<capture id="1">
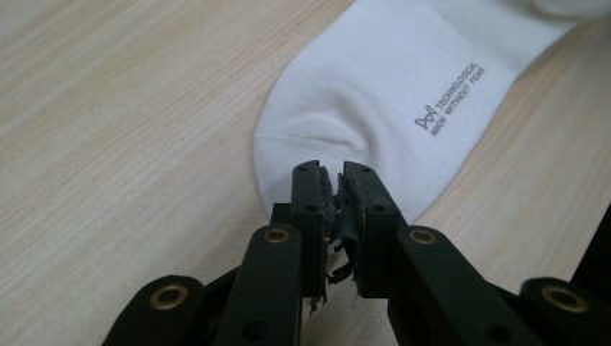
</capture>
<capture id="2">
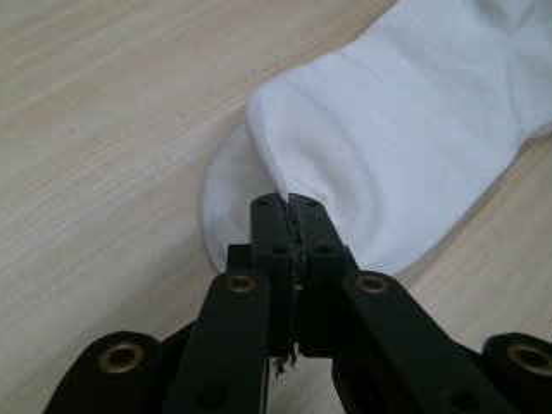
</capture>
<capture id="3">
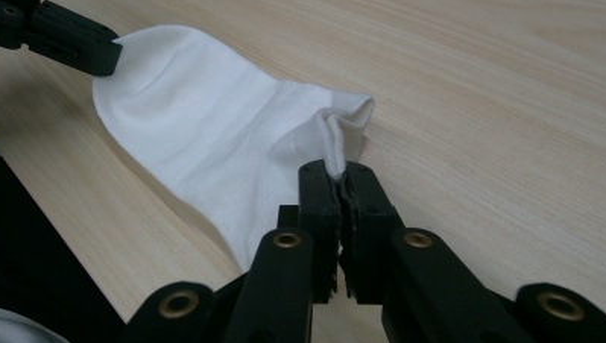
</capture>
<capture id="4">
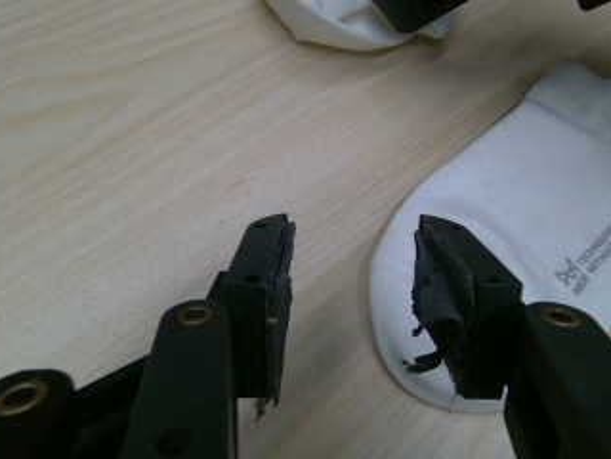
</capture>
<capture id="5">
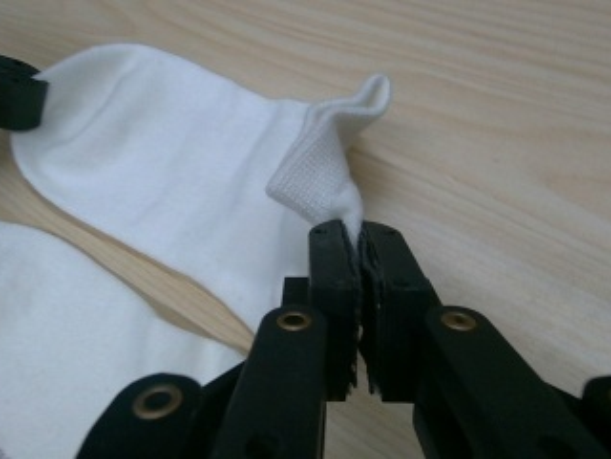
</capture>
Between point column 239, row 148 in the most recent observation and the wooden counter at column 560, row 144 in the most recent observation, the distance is 11.8 cm.
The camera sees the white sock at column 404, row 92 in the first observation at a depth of 13.4 cm.
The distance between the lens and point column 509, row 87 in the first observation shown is 14.1 cm.
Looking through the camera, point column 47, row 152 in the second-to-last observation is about 14.9 cm away.
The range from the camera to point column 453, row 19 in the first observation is 15.0 cm.
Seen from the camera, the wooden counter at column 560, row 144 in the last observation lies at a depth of 14.4 cm.
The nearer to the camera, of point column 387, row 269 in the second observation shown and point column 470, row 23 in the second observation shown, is point column 387, row 269 in the second observation shown.
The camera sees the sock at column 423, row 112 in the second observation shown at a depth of 15.5 cm.
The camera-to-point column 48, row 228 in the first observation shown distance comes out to 10.4 cm.
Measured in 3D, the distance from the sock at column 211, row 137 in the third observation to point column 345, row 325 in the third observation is 11.2 cm.
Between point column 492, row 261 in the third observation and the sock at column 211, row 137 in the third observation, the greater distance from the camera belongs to the sock at column 211, row 137 in the third observation.
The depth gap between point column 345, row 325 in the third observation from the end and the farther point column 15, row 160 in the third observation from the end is 7.6 cm.
